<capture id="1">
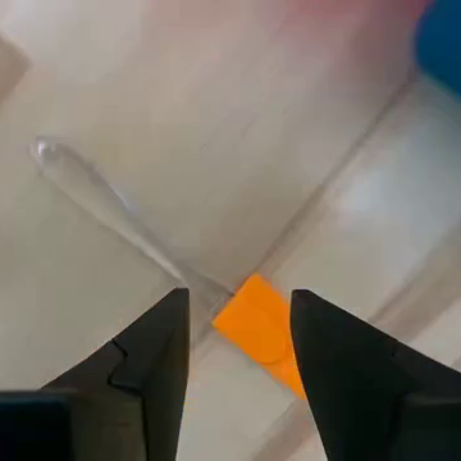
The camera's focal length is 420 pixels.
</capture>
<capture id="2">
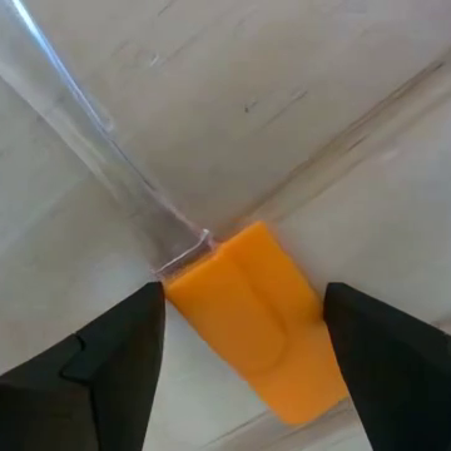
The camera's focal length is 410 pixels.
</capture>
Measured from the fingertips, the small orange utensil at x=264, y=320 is 13 millimetres away.
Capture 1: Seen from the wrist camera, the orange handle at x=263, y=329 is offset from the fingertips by 18 millimetres to the right.
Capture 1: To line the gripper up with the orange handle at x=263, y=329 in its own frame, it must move 53 millimetres down.
